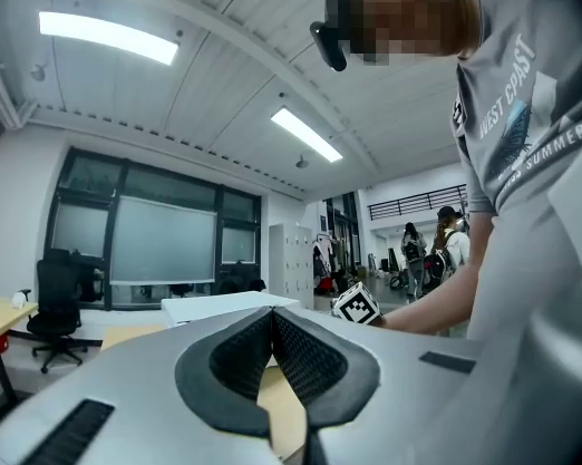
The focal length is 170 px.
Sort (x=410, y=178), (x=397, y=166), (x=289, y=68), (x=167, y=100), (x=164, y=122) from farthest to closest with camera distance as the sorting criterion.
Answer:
(x=410, y=178) > (x=397, y=166) > (x=164, y=122) > (x=167, y=100) > (x=289, y=68)

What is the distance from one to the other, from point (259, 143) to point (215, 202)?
4.636 feet

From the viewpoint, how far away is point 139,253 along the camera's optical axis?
74.71 inches

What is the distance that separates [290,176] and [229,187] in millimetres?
1337

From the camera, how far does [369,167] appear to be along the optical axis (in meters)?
2.900

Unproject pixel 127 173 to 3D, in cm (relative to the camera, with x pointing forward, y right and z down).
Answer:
(183.0, -253.9, -92.2)

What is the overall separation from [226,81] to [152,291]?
9.792 feet

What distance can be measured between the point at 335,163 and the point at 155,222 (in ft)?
10.944

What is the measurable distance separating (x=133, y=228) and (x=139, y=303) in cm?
115.6

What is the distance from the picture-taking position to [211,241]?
2828 millimetres

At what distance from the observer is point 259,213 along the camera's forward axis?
3627 mm

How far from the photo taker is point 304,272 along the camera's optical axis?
11.256ft

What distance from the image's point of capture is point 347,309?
1.008 ft

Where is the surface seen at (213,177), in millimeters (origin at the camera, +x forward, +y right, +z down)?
(2750, -1393, -996)

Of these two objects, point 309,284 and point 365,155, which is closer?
point 365,155

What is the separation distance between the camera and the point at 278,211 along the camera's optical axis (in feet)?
12.068

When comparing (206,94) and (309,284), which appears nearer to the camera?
(206,94)

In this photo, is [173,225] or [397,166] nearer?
[173,225]

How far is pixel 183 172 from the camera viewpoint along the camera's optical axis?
2.401 m

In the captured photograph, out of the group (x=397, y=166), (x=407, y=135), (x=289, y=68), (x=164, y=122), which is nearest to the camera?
(x=289, y=68)

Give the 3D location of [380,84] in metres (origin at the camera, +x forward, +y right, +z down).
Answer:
(1.377, 1.035, -1.593)

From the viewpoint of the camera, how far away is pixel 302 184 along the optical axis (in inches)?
155.96

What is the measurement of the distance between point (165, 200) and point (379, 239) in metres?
6.486
